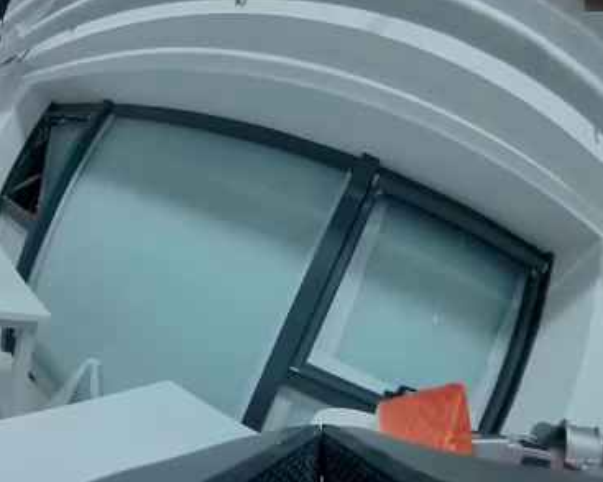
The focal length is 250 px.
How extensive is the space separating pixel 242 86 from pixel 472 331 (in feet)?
4.298

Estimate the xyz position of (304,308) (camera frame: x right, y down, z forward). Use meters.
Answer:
(0.010, 0.227, 0.815)

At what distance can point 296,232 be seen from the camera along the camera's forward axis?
1.003 m

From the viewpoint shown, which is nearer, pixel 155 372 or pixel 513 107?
pixel 513 107

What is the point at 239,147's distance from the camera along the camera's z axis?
3.834 feet

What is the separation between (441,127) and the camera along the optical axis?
72.5cm

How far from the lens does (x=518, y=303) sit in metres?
0.814

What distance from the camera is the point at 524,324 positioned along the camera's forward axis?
74.3 centimetres

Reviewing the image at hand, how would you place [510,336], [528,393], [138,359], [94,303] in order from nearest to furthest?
1. [528,393]
2. [510,336]
3. [138,359]
4. [94,303]

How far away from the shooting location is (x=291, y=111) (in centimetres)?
95.5

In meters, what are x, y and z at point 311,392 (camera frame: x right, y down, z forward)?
(0.030, 0.522, 0.752)

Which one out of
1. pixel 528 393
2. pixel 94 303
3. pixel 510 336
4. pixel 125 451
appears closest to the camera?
pixel 125 451

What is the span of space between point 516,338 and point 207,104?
5.511ft

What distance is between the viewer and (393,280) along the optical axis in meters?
0.908

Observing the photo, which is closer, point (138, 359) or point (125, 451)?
point (125, 451)

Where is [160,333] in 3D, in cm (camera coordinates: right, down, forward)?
(-60.8, 36.4, 92.8)

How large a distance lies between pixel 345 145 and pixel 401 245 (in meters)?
0.464

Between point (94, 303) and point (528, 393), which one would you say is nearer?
point (528, 393)

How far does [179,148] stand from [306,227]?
787 millimetres

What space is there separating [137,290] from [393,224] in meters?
1.142

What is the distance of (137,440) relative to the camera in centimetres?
32.8

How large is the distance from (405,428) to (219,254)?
978mm

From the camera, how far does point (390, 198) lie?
0.964 meters
